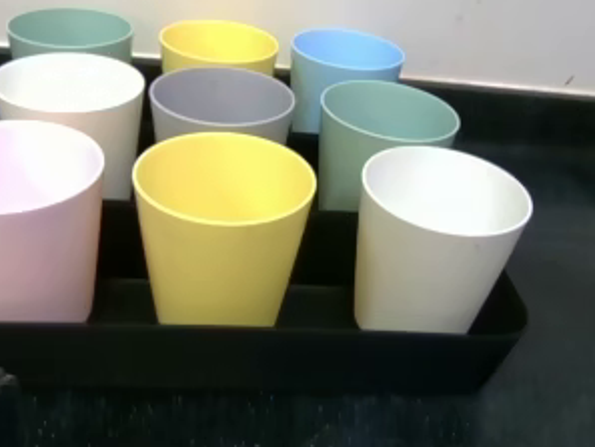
Question: Is the yellow cup at (223, 183) more than 10 cm wide, edge to edge? Answer yes or no.
Answer: no

Question: Depth-wise, which is further back, the black tray or the yellow cup at (223, 183)?
Answer: the yellow cup

Question: Compute the norm of the vector from the pink cup at (1, 179) to the black tray at (117, 351). (Unit: centimetres)
Answer: approx. 9.5 cm

